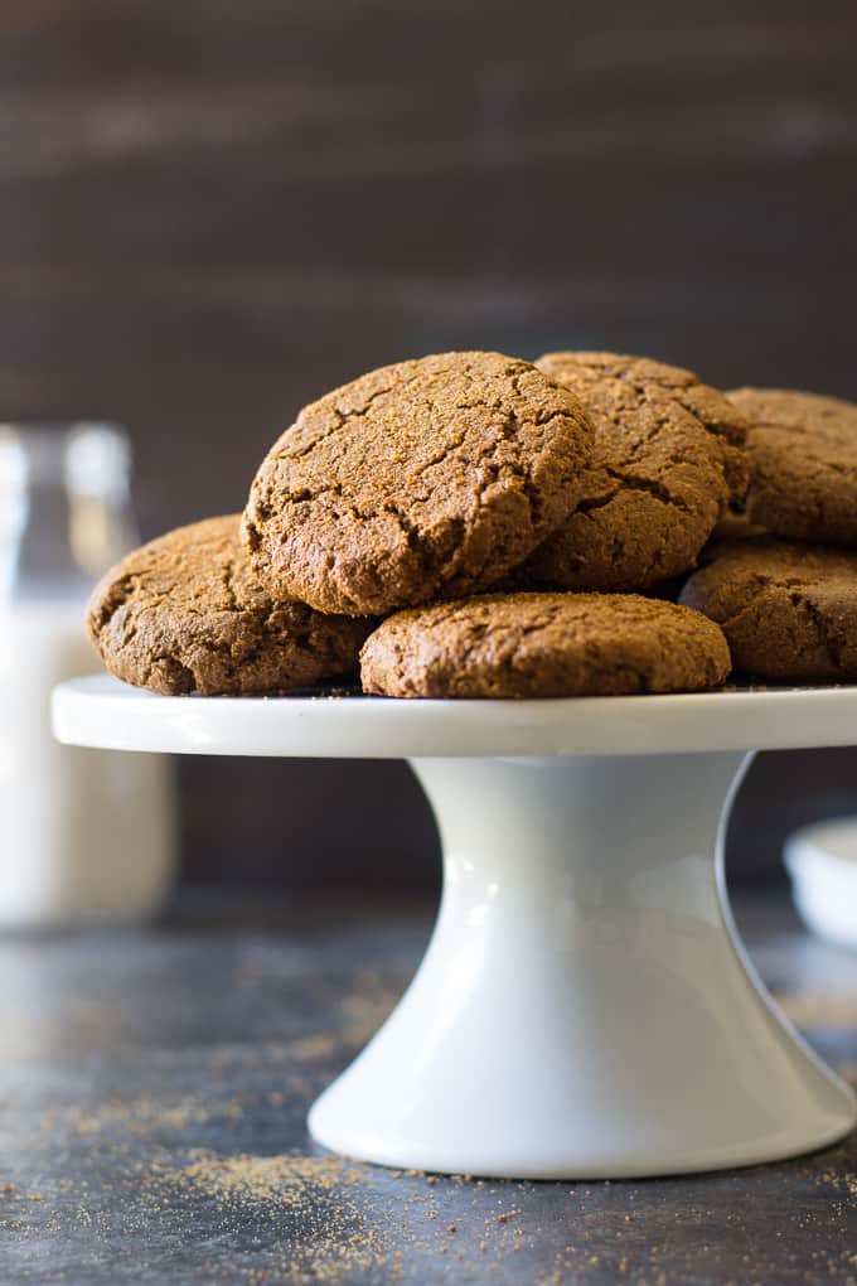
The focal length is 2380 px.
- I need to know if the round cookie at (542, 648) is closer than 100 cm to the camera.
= Yes.
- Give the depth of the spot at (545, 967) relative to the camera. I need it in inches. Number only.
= 23.5
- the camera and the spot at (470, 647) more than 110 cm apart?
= No.
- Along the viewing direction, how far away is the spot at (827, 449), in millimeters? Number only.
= 596
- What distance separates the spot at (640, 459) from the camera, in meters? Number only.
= 0.569
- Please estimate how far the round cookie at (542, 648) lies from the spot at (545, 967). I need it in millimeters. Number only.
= 120
